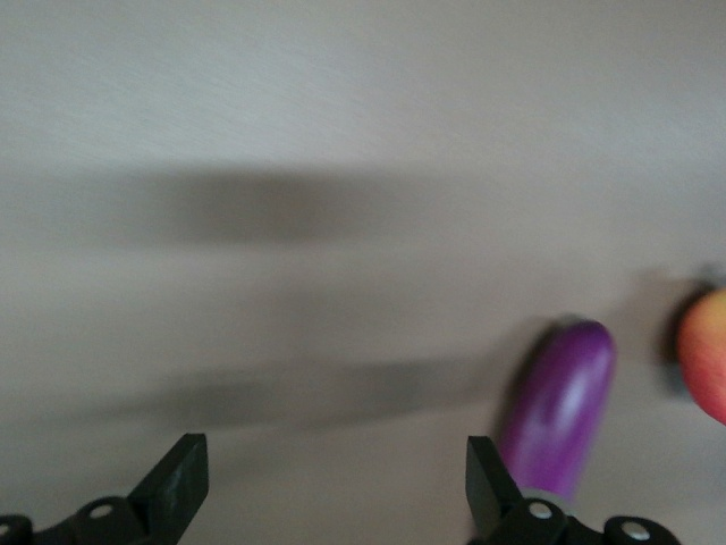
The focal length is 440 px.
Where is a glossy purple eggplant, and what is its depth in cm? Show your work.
Location: (553, 422)
Edges: (529, 488), (589, 321)
Apparent size = sqrt((589 - 529)^2 + (488 - 321)^2) = 177 px
Actual size: about 8.5 cm
Distance = focal length * actual size / apparent size = 440 * 8.5 / 177 = 21.1 cm
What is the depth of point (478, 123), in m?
0.192
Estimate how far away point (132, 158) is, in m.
0.164
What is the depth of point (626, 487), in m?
0.273
